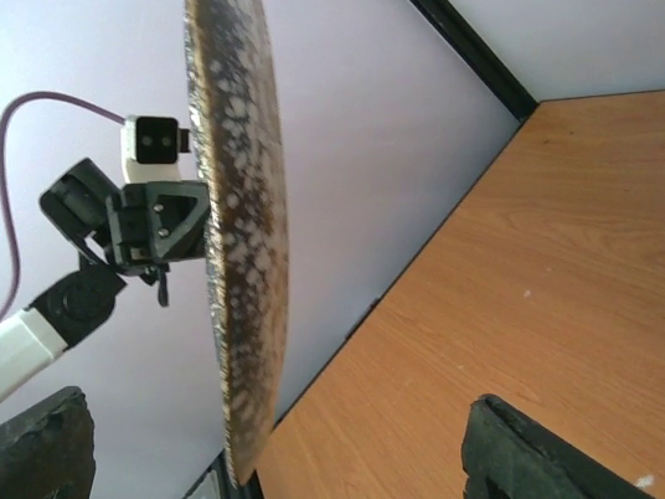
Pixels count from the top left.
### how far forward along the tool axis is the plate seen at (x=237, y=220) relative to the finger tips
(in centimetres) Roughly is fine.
About 4 centimeters along the axis.

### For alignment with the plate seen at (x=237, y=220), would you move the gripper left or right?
Left, judging by the image.

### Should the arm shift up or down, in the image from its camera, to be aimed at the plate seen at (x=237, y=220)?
Up, as the camera sees it.

